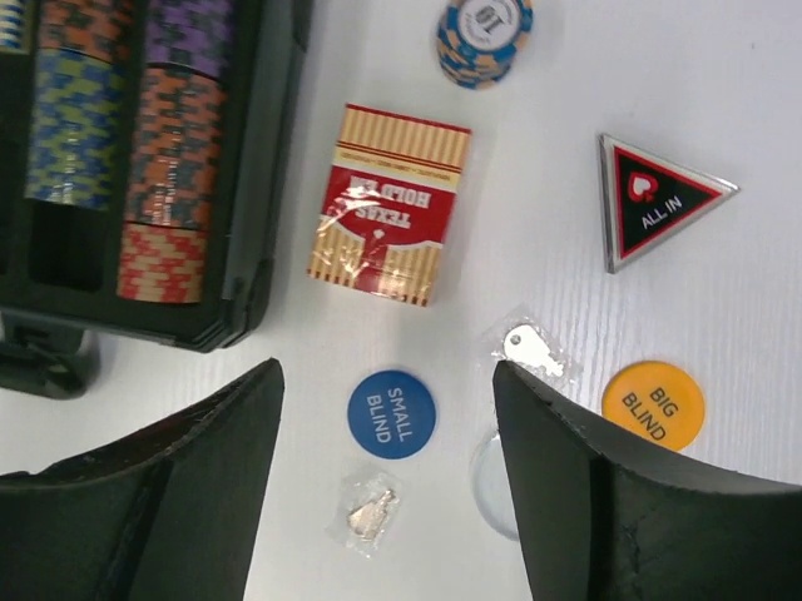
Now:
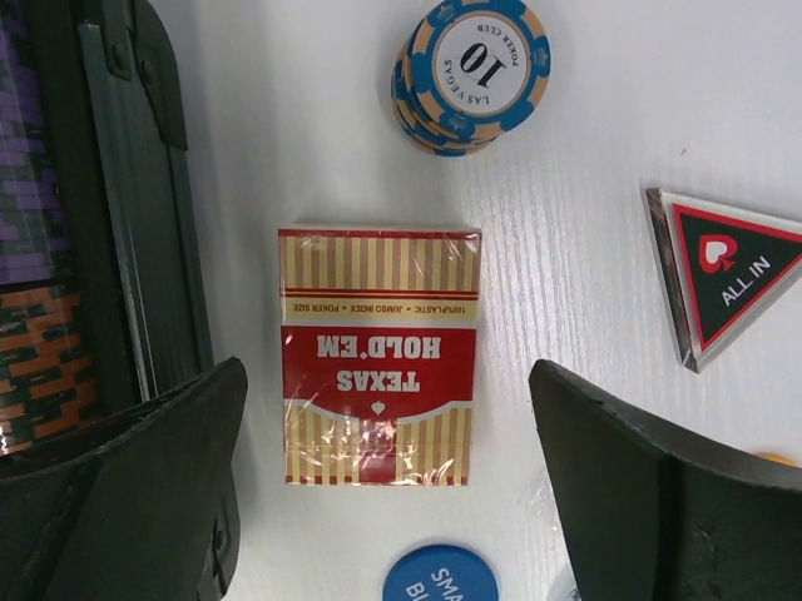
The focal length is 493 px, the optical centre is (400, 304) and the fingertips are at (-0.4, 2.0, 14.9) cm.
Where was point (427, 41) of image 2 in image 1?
[459, 2]
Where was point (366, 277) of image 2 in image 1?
[391, 144]
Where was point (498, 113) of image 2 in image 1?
[493, 50]
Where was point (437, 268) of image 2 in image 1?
[438, 147]
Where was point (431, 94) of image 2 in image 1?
[455, 32]
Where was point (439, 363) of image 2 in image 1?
[425, 212]
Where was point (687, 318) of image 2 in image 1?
[611, 231]
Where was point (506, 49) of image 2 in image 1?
[506, 12]
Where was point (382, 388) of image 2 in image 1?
[384, 221]
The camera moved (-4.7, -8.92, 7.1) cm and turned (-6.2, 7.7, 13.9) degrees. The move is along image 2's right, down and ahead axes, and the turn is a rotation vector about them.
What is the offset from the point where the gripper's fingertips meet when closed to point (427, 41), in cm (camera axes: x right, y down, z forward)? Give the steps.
Match in image 1: (459, 2)
Lens distortion: small
Without the rotation = (459, 2) rotated by (6.2, -7.7, -13.9) degrees = (308, -75)
Disparity in x = 308 - 427 = -119 px
Pixels from centre = 308 - 400 = -92 px
Depth = (focal length · move right - pixels from centre · move ahead) / disparity = (493 · (-4.7) - (-92) · 7.1) / (-119) = (-2317.1 - (-653.2)) / (-119) = -1663.9 / (-119) = 14.0 cm
Right of the camera = (x - centre x) · depth / focal length = (427 - 400) · 14.0 / 493 = 0.8 cm
Down from the camera = (y - centre y) · depth / focal length = (41 - 304) · 14.0 / 493 = -7.5 cm
Offset = (right, down, depth) - fingertips = (0.8, -7.5, 14.0) - (-0.4, 2.0, 14.9) = (1.2, -9.5, -0.9) cm
If I closed now, would that point be between the fingertips? no
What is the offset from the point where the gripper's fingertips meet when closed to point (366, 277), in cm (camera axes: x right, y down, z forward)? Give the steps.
Match in image 1: (391, 144)
Lens distortion: small
Without the rotation = (391, 144) rotated by (6.2, -7.7, -13.9) degrees = (275, 95)
Disparity in y = 95 - 277 = -182 px
Pixels from centre = 95 - 304 = -209 px
Depth = (focal length · move down - pixels from centre · move ahead) / disparity = (493 · (-8.92) - (-209) · 7.1) / (-182) = (-4397.56 - (-1483.9)) / (-182) = -2913.66 / (-182) = 16.0 cm
Right of the camera = (x - centre x) · depth / focal length = (366 - 400) · 16.0 / 493 = -1.1 cm
Down from the camera = (y - centre y) · depth / focal length = (277 - 304) · 16.0 / 493 = -0.9 cm
Offset = (right, down, depth) - fingertips = (-1.1, -0.9, 16.0) - (-0.4, 2.0, 14.9) = (-0.7, -2.9, 1.1) cm
If I closed now, would that point be between the fingertips? no
